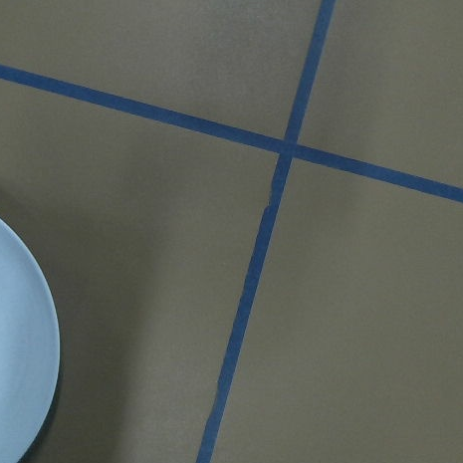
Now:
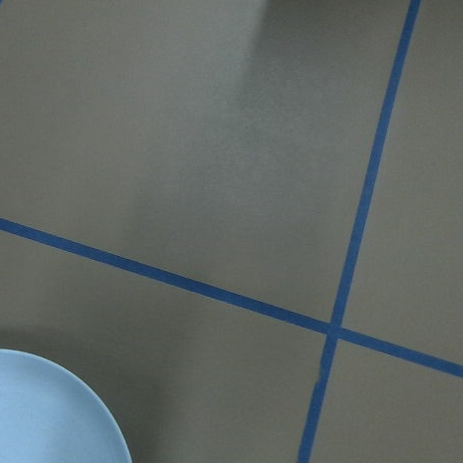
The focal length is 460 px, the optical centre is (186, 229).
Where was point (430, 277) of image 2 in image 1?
[408, 80]
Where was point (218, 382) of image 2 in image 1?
[156, 212]
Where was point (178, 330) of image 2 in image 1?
[108, 156]
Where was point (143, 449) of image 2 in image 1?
[76, 286]
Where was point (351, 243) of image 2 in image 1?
[313, 43]
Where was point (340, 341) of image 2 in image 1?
[293, 159]
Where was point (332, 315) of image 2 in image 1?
[286, 132]
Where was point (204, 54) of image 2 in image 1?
out of view
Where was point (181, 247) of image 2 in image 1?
[106, 58]
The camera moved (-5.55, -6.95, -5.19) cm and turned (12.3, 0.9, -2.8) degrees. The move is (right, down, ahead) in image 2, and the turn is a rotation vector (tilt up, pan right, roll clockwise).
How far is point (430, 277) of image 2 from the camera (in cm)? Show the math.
Match in image 1: (408, 80)
Lens distortion: small
Without the rotation = (408, 80) rotated by (-12.3, -0.9, 2.8) degrees = (394, 194)
Shift in y = 194 - 277 = -83 px
Pixels from centre = 194 - 229 = -35 px
Depth = (focal length × move down - pixels from centre × move ahead) / shift = (460 × (-6.95) - (-35) × (-5.19)) / (-83) = (-3197 - 181.65) / (-83) = -3378.65 / (-83) = 40.7 cm
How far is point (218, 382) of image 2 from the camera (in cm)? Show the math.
Match in image 1: (156, 212)
Lens distortion: small
Without the rotation = (156, 212) rotated by (-12.3, -0.9, 2.8) degrees = (147, 310)
Shift in y = 310 - 382 = -72 px
Pixels from centre = 310 - 229 = 81 px
Depth = (focal length × move down - pixels from centre × move ahead) / shift = (460 × (-6.95) - 81 × (-5.19)) / (-72) = (-3197 - (-420.39)) / (-72) = -2776.61 / (-72) = 38.6 cm
